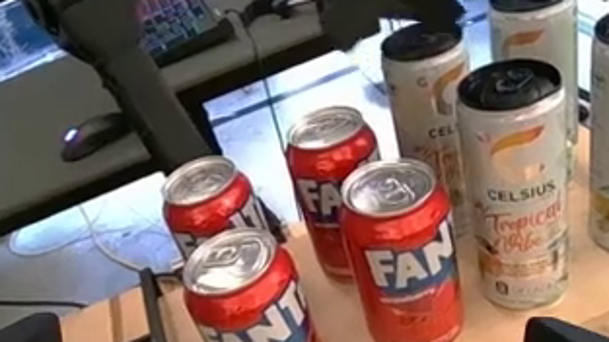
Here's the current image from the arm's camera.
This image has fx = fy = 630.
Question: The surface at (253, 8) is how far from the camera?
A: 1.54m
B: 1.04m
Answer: B

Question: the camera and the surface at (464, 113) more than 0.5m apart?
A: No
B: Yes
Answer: A

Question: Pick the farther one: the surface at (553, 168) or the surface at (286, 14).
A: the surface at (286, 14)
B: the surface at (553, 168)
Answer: A

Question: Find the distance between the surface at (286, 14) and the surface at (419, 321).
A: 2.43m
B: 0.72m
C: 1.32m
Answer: B

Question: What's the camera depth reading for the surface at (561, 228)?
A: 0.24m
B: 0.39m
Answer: B

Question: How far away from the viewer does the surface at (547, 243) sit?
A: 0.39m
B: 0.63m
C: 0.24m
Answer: A

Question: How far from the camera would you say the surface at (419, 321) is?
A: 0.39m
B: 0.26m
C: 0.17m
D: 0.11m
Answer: A

